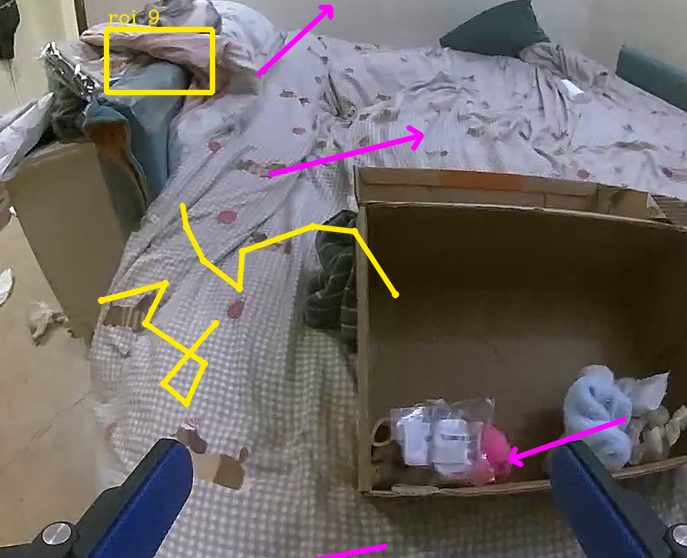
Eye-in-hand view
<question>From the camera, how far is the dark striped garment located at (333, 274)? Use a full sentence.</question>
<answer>Seen from the camera, the dark striped garment located at (333, 274) lies at a depth of 38.8 cm.</answer>
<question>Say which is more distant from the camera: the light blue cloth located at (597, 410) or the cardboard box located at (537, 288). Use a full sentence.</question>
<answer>In terms of distance to the camera, between the light blue cloth located at (597, 410) and the cardboard box located at (537, 288) the larger belongs to the cardboard box.</answer>
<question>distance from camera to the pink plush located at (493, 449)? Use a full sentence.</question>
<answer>From the look of it, the pink plush located at (493, 449) is 26.0 cm from the camera.</answer>
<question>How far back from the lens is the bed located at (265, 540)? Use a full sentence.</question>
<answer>Relative to the camera, the bed located at (265, 540) sits at a depth of 24.5 cm.</answer>
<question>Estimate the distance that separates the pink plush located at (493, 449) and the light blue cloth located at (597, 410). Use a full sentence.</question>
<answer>The distance of the pink plush located at (493, 449) from the light blue cloth located at (597, 410) is about 7.5 cm.</answer>
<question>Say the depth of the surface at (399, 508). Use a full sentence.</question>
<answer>Seen from the camera, the surface at (399, 508) lies at a depth of 25.8 cm.</answer>
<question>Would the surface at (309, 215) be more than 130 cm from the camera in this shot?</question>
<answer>no</answer>
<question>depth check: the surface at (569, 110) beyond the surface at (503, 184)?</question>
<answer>yes</answer>
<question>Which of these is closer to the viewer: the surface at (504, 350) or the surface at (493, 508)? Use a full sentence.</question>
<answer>Between the surface at (504, 350) and the surface at (493, 508), the lens is nearest to the surface at (493, 508).</answer>
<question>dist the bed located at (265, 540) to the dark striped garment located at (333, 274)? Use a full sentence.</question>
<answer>The estimated distance from the dark striped garment located at (333, 274) to the bed located at (265, 540) is 23.1 cm.</answer>
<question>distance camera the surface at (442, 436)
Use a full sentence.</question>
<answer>The surface at (442, 436) is at a depth of 25.8 cm.</answer>
